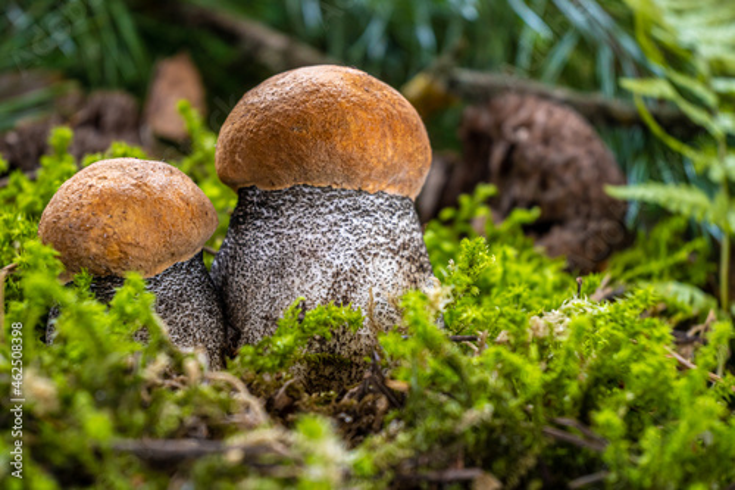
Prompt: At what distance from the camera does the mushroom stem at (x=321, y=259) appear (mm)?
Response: About 164 millimeters.

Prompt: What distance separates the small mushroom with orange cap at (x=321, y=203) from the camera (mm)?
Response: The small mushroom with orange cap at (x=321, y=203) sits about 165 millimeters away.

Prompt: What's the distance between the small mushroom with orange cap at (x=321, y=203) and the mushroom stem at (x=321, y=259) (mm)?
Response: Around 12 millimeters, point to point.

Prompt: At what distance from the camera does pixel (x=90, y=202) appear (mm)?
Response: Estimated at 146 millimeters.

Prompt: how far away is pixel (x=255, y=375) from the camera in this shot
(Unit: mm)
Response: It's roughly 142 millimeters from the lens.

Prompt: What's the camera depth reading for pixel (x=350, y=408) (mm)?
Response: The depth is 138 millimeters.

